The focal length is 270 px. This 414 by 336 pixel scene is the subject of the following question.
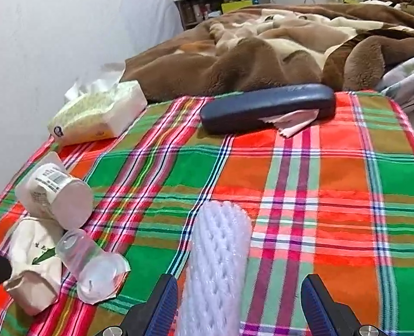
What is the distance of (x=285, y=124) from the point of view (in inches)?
10.31

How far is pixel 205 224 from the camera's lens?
0.150m

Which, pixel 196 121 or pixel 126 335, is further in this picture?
pixel 196 121

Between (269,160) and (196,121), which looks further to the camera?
(196,121)

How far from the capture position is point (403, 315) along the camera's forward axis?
100 mm

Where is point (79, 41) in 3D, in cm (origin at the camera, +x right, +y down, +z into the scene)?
(-70.2, -72.0, 124.0)

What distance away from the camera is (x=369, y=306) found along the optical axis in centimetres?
11.2

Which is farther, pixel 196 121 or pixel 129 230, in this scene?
pixel 196 121

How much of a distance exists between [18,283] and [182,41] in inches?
30.72

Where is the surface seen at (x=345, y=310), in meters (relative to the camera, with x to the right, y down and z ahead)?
(0.048, 0.049, 0.075)

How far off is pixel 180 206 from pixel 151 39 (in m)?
1.891

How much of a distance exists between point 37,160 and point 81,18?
1242 millimetres

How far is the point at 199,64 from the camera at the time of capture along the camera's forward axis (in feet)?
1.612

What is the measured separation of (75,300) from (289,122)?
25.1 cm

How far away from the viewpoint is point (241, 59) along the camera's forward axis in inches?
18.32

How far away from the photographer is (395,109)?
10.02 inches

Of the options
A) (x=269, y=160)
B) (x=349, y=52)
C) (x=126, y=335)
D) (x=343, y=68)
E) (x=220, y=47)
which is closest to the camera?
(x=126, y=335)

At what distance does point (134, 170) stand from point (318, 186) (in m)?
0.181

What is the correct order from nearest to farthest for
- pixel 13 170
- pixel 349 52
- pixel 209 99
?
pixel 209 99 → pixel 349 52 → pixel 13 170

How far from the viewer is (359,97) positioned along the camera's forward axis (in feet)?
0.938

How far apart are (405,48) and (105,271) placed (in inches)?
23.68

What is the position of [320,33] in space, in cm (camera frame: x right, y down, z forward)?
(27.7, -36.6, 59.4)

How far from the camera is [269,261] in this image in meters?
0.155
